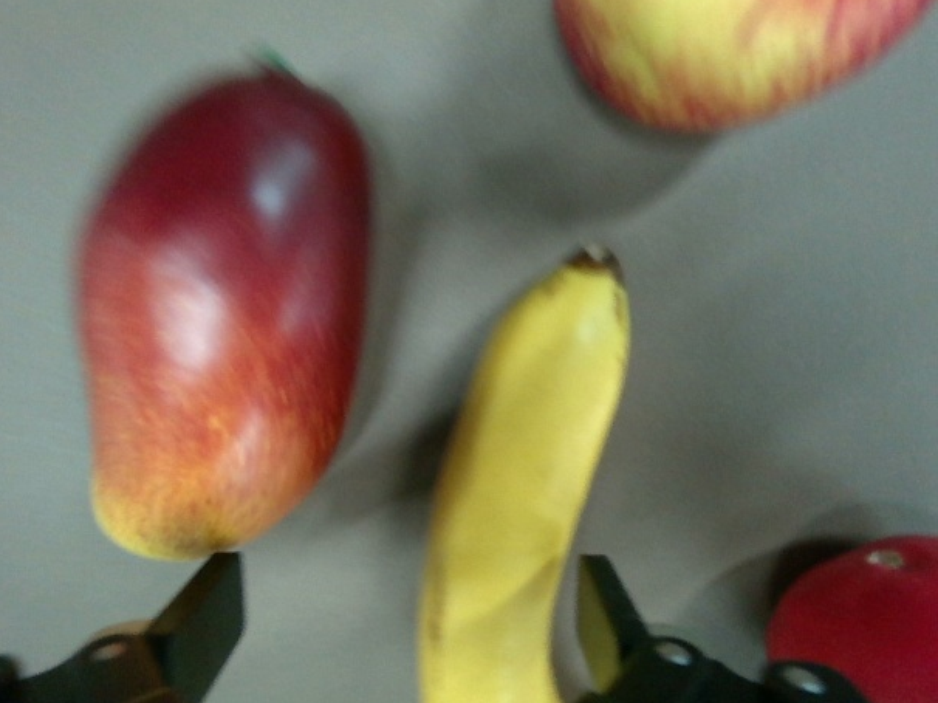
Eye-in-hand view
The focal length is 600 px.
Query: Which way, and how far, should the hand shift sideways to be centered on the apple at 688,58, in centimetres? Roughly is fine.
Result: Right: 6 cm.
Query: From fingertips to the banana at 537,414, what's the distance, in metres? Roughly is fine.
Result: 0.06 m.
